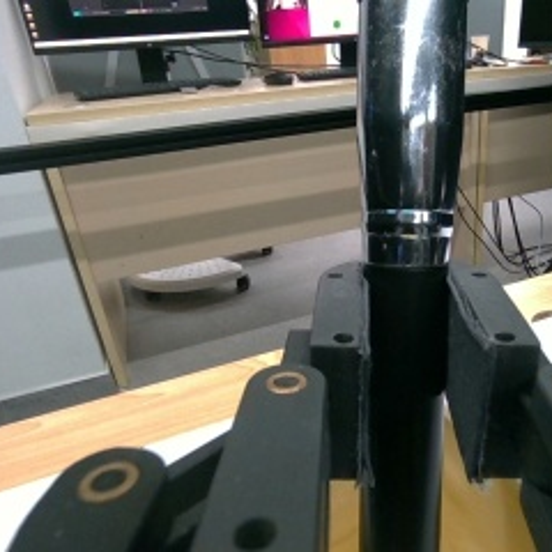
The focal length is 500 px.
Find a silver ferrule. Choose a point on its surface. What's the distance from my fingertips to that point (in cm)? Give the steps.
Where the fingertips would meet: at (395, 308), depth ≈ 11.4 cm
Silver ferrule: at (410, 28), depth ≈ 8.9 cm
Forward = object depth − fingertip depth = 8.9 − 11.4 = -2.5 cm
Right of the fingertips ≈ 0.1 cm
Down from the fingertips ≈ -5.2 cm
Distance = √(forward² + right² + down²) = √((-2.5)² + 0.1² + (-5.2)²) = 5.8 cm
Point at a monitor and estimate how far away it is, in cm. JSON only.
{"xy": [72, 26], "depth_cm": 134.4}
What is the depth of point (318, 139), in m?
1.349
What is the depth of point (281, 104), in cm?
122.8
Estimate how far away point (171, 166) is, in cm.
123.1
